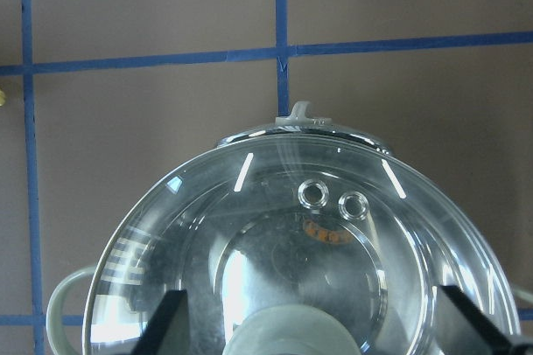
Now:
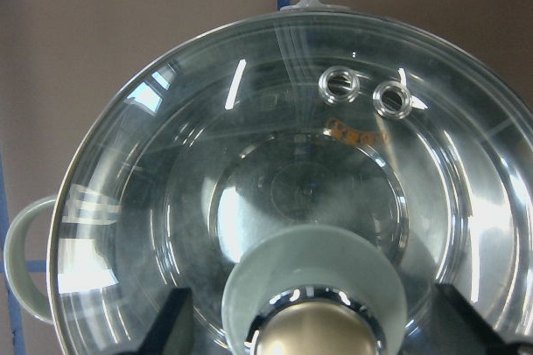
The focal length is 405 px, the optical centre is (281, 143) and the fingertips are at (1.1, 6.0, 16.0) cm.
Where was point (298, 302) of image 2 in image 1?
out of view
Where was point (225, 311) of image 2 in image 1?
out of view
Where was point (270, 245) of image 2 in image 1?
[255, 318]
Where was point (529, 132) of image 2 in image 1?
[466, 228]
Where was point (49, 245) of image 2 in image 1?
[88, 298]
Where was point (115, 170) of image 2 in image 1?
[145, 241]
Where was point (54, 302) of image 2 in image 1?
[86, 350]
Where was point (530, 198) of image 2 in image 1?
[477, 288]
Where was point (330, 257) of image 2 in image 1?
[308, 333]
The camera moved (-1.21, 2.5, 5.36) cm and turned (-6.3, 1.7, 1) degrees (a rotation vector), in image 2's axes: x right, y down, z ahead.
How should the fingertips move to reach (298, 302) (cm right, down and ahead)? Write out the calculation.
Match in image 1: out of view, so can't triangulate
Depth by eye: about 12.6 cm
Right of the camera = (x - centre x) * depth / focal length = (298 - 281) * 12.6 / 405 = 0.5 cm
Down from the camera = (y - centre y) * depth / focal length = (302 - 143) * 12.6 / 405 = 4.9 cm
Offset = (right, down, depth) - fingertips = (0.5, 4.9, 12.6) - (1.1, 6.0, 16.0) = (-0.6, -1.1, -3.4) cm
If I closed now, would that point be between the fingertips? maybe
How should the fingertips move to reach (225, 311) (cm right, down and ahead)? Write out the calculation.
Match in image 1: out of view, so can't triangulate
Depth by eye: about 15.0 cm
Right of the camera = (x - centre x) * depth / focal length = (225 - 281) * 15.0 / 405 = -2.1 cm
Down from the camera = (y - centre y) * depth / focal length = (311 - 143) * 15.0 / 405 = 6.2 cm
Offset = (right, down, depth) - fingertips = (-2.1, 6.2, 15.0) - (1.1, 6.0, 16.0) = (-3.2, 0.2, -1.0) cm
If I closed now, would that point be between the fingertips? maybe
